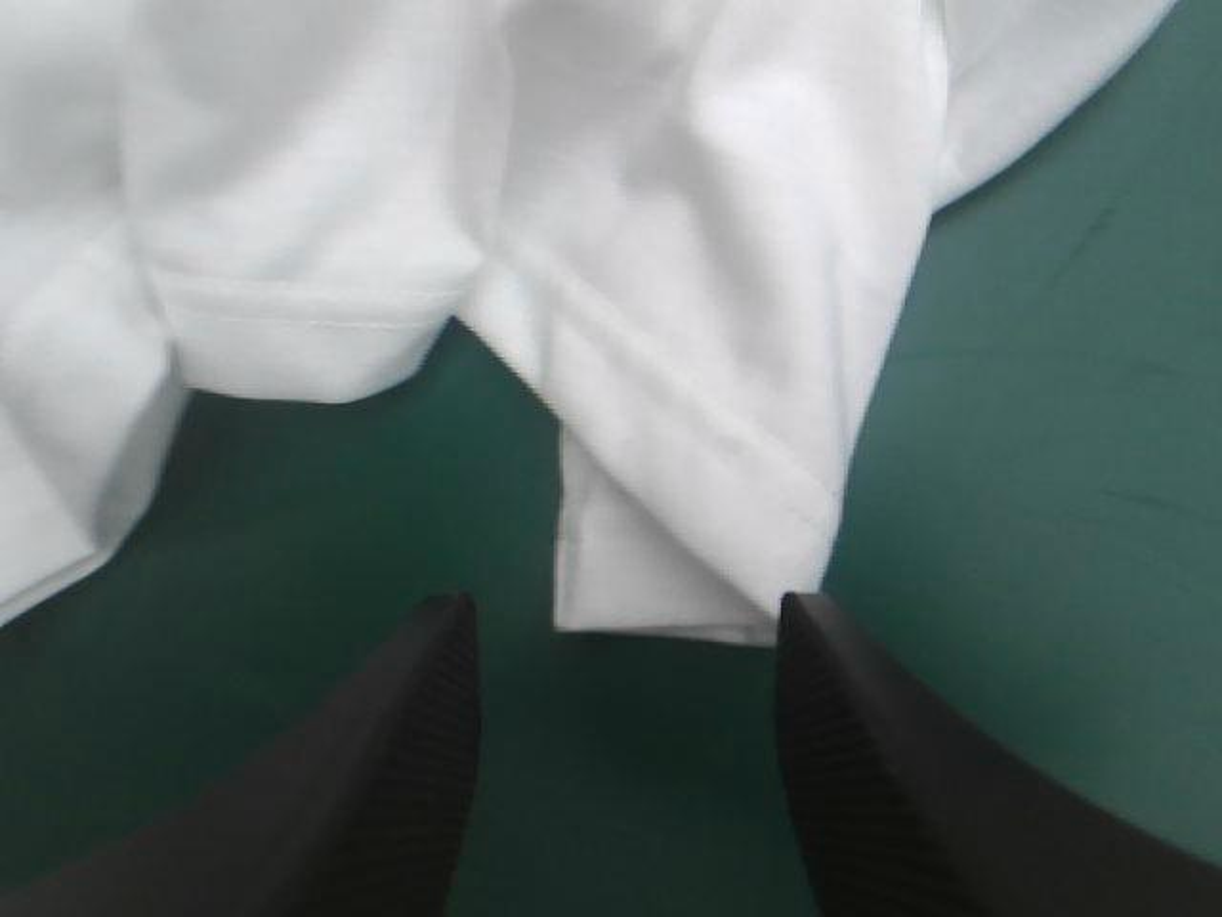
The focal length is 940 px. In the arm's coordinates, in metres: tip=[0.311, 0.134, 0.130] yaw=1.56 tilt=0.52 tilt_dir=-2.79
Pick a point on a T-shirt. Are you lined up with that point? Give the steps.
T-shirt: at (652, 554)
Going straight down, the gripper lands at: (666, 629)
Offset right in the image ~ -0.002 m
Offset up in the image ~ 0.013 m
Image right, in the arm's axes = (cos(yaw), sin(yaw)) = (cos(1.56), sin(1.56)) = (0.011, 1.000)
Image up, in the arm's axes = (-sin(yaw), cos(yaw)) = (-1.000, 0.011)
Move = offset right * image right + offset up * image up = -0.002 * (0.011, 1.000) + 0.013 * (-1.000, 0.011) = (-0.013, -0.002) m
Target = tip + move = (0.311, 0.134) + (-0.013, -0.002) = (0.298, 0.132) m
Length of the move = sqrt((-0.013)**2 + (-0.002)**2) = 0.013 m
Lined up (within 0.02 m)? 0.013 < 0.02, so yes
